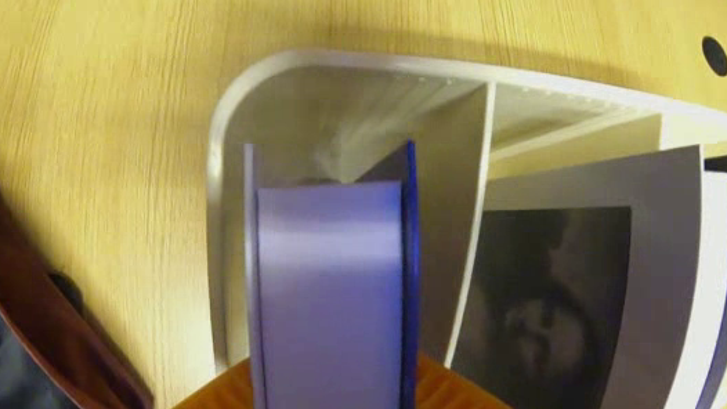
Looking through the camera, the pale wooden desk at pixel column 209, row 26 is about 29 centimeters away.
The pale wooden desk at pixel column 209, row 26 and the purple-covered paper book at pixel column 331, row 355 are 29 centimeters apart.
The spot at column 582, row 292 and the purple-covered paper book at pixel column 331, row 355 differ in depth, and the closer of them is the purple-covered paper book at pixel column 331, row 355.
Of the spot at column 543, row 290 and the spot at column 118, row 286, the one farther from the camera is the spot at column 118, row 286.
